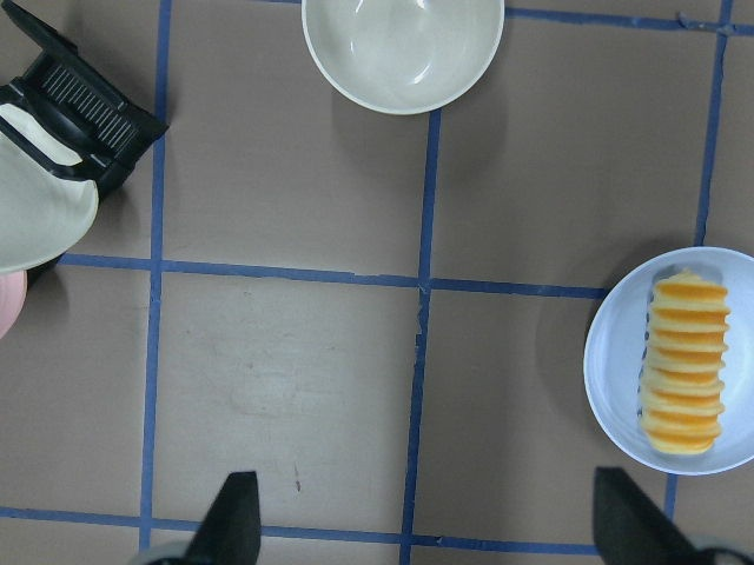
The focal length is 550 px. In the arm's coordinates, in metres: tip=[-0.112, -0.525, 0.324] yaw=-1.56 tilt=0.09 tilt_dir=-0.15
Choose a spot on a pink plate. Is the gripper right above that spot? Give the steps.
Pink plate: pixel (8, 303)
Going straight down, the gripper lands at: (392, 337)
Gap right in the picture ≈ -0.323 m
Gap up in the picture ≈ 0.041 m
Picture right, in the arm's axes = (cos(yaw), sin(yaw)) = (cos(-1.56), sin(-1.56)) = (0.011, -1.000)
Picture up, in the arm's axes = (-sin(yaw), cos(yaw)) = (1.000, 0.011)
Move = gap right × picture right + gap up × picture up = -0.323 × (0.011, -1.000) + 0.041 × (1.000, 0.011) = (0.037, 0.323) m
New position = tip + move = (-0.112, -0.525) + (0.037, 0.323) = (-0.075, -0.202) m
Length of the move = √(0.037² + 0.323²) = 0.325 m
Lined up (within 0.02 m)? 0.325 ≥ 0.02, so no
